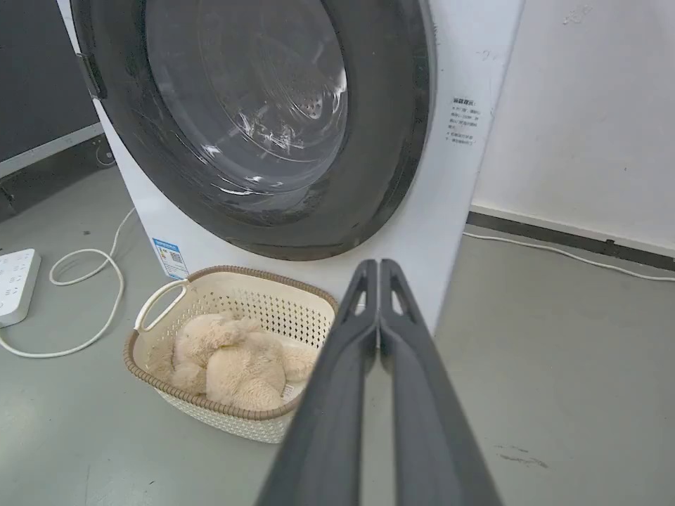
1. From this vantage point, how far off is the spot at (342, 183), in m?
0.422 m.
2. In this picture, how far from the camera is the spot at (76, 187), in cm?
Somewhere near 122.5 cm.
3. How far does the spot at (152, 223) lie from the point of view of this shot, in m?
0.715 m or so.
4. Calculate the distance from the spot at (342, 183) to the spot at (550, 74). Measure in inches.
The distance is about 24.7 in.
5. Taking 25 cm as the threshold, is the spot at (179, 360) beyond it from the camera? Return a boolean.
True
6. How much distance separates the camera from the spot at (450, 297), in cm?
It's about 80.0 cm away.
